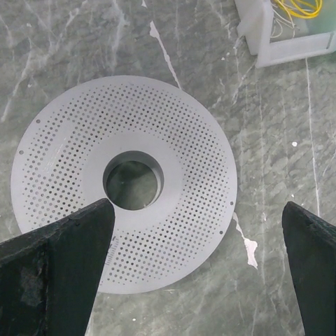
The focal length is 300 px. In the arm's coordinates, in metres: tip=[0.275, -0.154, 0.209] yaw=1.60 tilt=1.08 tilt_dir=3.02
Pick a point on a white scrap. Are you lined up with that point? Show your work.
White scrap: pixel (248, 245)
Where the gripper would land, going straight down: (162, 213)
Offset right in the picture: about 0.115 m
Offset up in the picture: about -0.033 m
Picture right, in the arm's axes = (cos(yaw), sin(yaw)) = (cos(1.60), sin(1.60)) = (-0.029, 1.000)
Picture up, in the arm's axes = (-sin(yaw), cos(yaw)) = (-1.000, -0.029)
Move = offset right * picture right + offset up * picture up = 0.115 * (-0.029, 1.000) + (-0.033) * (-1.000, -0.029) = (0.030, 0.116) m
New position = tip + move = (0.275, -0.154) + (0.030, 0.116) = (0.305, -0.038) m
Distance to move = sqrt(0.030^2 + 0.116^2) = 0.120 m
Lined up (within 0.02 m)? 0.120 >= 0.02, so no
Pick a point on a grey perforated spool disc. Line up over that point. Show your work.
Grey perforated spool disc: pixel (124, 176)
Where the gripper would land, going straight down: (162, 213)
Offset right in the picture: about -0.036 m
Offset up in the picture: about 0.042 m
Picture right, in the arm's axes = (cos(yaw), sin(yaw)) = (cos(1.60), sin(1.60)) = (-0.029, 1.000)
Picture up, in the arm's axes = (-sin(yaw), cos(yaw)) = (-1.000, -0.029)
Move = offset right * picture right + offset up * picture up = -0.036 * (-0.029, 1.000) + 0.042 * (-1.000, -0.029) = (-0.041, -0.037) m
New position = tip + move = (0.275, -0.154) + (-0.041, -0.037) = (0.234, -0.191) m
Distance to move = sqrt((-0.041)^2 + (-0.037)^2) = 0.055 m
Lined up already (within 0.02 m)? 0.055 >= 0.02, so no
